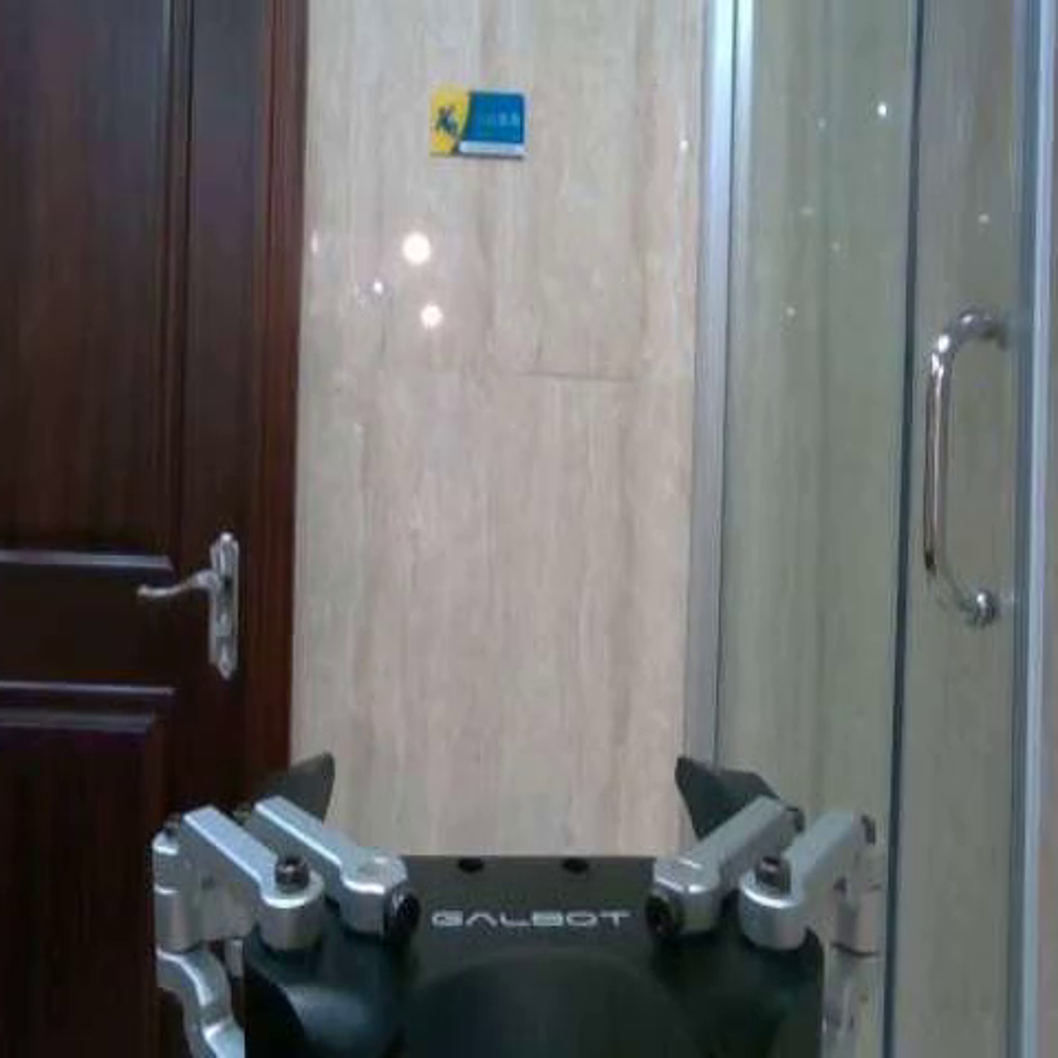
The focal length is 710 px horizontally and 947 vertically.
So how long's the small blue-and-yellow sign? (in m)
0.119

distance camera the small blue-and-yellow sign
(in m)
0.903

